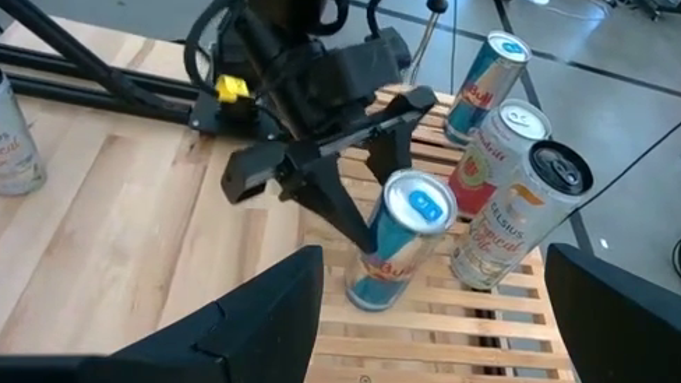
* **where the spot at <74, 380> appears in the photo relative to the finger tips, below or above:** below
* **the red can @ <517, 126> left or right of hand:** right
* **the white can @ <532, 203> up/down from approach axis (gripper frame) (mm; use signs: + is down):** +79
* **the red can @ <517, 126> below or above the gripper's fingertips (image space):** above
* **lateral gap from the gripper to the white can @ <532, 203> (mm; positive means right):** +92
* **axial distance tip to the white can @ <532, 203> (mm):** 218
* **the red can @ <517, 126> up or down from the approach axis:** down
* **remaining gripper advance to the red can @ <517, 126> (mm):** 322
